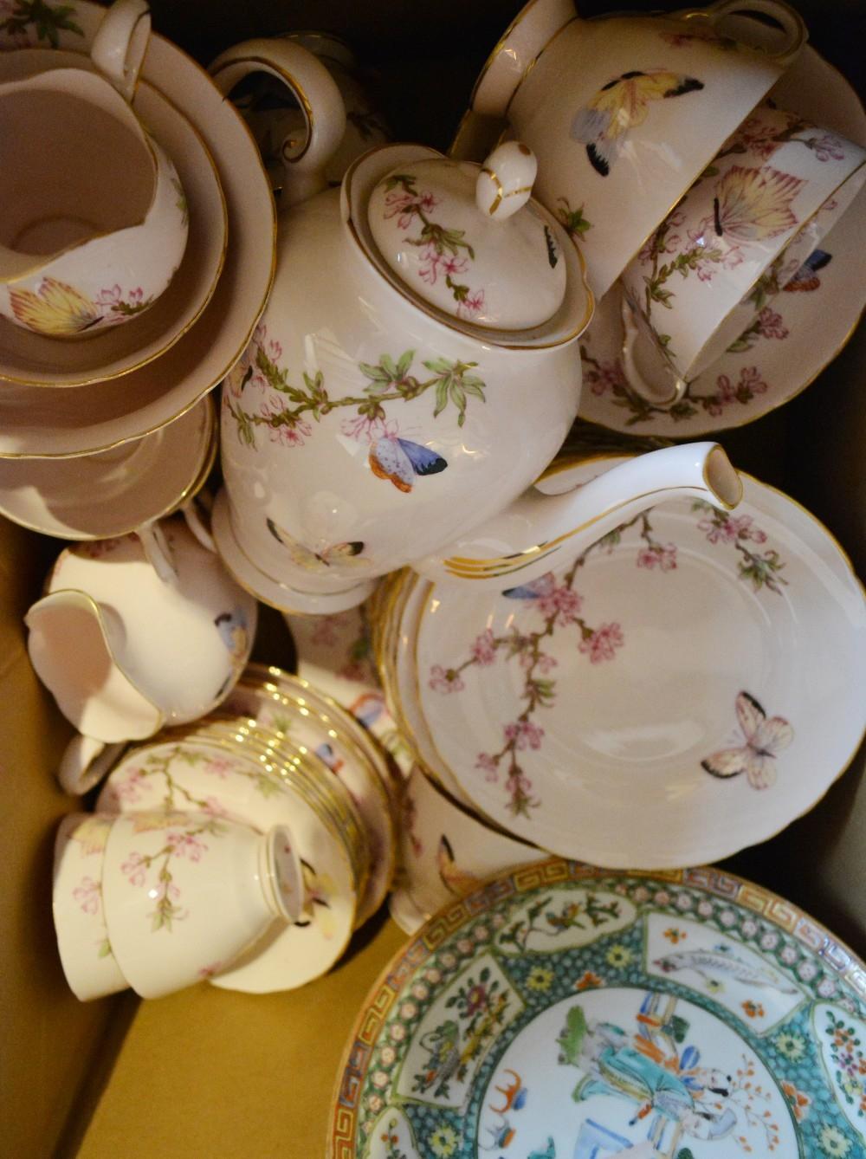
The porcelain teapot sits 34.3 centimetres from the camera.
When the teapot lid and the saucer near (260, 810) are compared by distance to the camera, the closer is the teapot lid.
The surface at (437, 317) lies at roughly 33.3 centimetres from the camera.
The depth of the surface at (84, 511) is 42.4 centimetres.
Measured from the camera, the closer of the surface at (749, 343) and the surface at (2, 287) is the surface at (2, 287).
